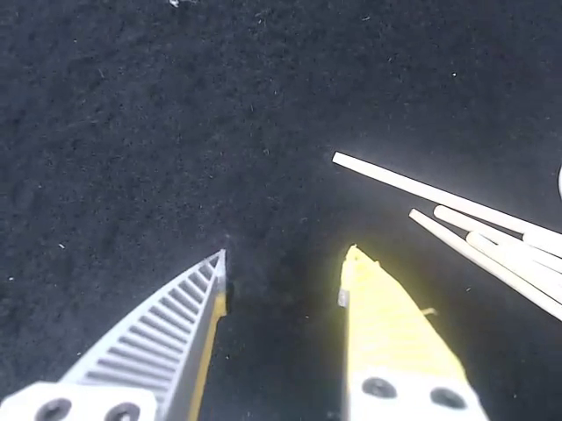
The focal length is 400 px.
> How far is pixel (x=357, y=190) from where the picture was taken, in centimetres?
about 17.2 centimetres
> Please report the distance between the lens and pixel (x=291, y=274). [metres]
about 0.163 metres
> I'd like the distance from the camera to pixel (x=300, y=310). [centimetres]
about 16.1 centimetres
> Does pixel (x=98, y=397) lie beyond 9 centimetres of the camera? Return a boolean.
false
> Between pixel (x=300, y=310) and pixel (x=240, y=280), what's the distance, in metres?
about 0.027 metres
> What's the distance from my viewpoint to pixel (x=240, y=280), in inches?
about 6.4 inches
